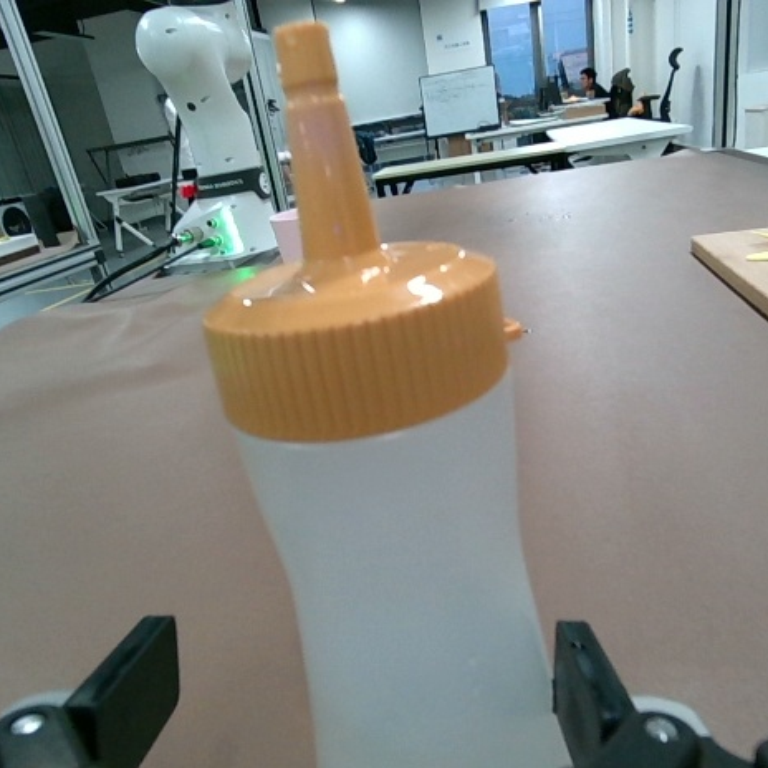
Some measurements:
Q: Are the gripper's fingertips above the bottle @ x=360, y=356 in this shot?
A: No.
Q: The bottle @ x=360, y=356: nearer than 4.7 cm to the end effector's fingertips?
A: No.
